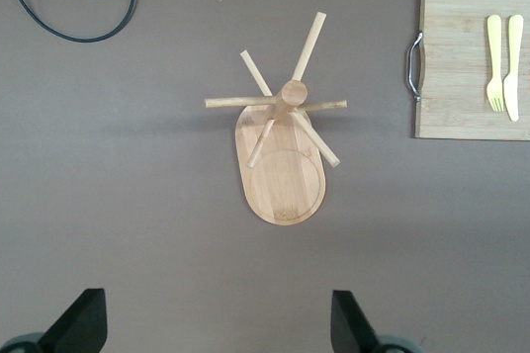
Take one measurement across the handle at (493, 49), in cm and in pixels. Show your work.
Real size ≈ 10.0 cm
Opposite edges: (493, 15), (493, 76)
Size in the image = 76 - 15 = 61 px
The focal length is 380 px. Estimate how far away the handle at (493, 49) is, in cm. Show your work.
Depth = focal length · real size / size in the image = 380 · 10.0 / 61 = 62.3 cm
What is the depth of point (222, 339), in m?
0.670
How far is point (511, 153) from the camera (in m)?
0.662
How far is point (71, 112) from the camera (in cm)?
64.8
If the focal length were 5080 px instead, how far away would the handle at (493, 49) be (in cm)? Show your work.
Depth = focal length · real size / size in the image = 5080 · 10.0 / 61 = 832.8 cm
